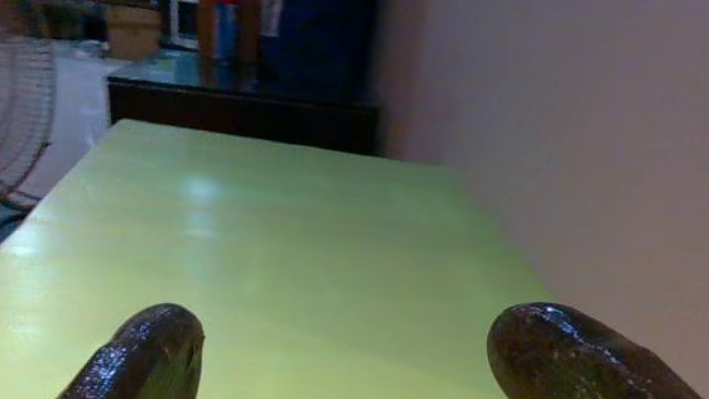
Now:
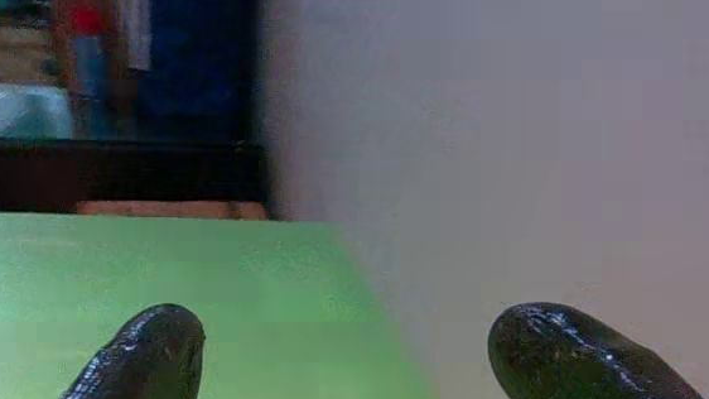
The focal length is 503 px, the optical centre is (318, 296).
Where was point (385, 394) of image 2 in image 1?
[496, 273]
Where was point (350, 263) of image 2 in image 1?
[460, 194]
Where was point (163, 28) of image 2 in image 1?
[295, 0]
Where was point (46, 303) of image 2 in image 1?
[229, 186]
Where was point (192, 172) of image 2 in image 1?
[309, 127]
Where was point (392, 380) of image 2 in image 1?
[501, 266]
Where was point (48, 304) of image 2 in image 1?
[231, 187]
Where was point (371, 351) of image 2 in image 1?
[482, 248]
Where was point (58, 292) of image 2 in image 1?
[236, 181]
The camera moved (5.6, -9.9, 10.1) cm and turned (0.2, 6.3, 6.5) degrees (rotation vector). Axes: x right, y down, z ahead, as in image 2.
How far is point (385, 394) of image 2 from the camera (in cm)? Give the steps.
Same point in image 1: (496, 273)
Lens distortion: small
With the camera's turn undone = (496, 273) rotated by (-0.2, -6.3, -6.5) degrees = (432, 259)
Disparity in y = 259 - 394 = -135 px
Pixels from centre = 259 - 296 = -37 px
Depth = (focal length * move down - pixels from centre * move ahead) / disparity = (503 * (-9.9) - (-37) * 10.1) / (-135) = (-4979.7 - (-373.7)) / (-135) = -4606 / (-135) = 34.1 cm
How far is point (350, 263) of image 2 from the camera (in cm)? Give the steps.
Same point in image 1: (460, 194)
Lens distortion: small
With the camera's turn undone = (460, 194) rotated by (-0.2, -6.3, -6.5) degrees = (390, 186)
Disparity in y = 186 - 263 = -77 px
Pixels from centre = 186 - 296 = -110 px
Depth = (focal length * move down - pixels from centre * move ahead) / disparity = (503 * (-9.9) - (-110) * 10.1) / (-77) = (-4979.7 - (-1111)) / (-77) = -3868.7 / (-77) = 50.2 cm
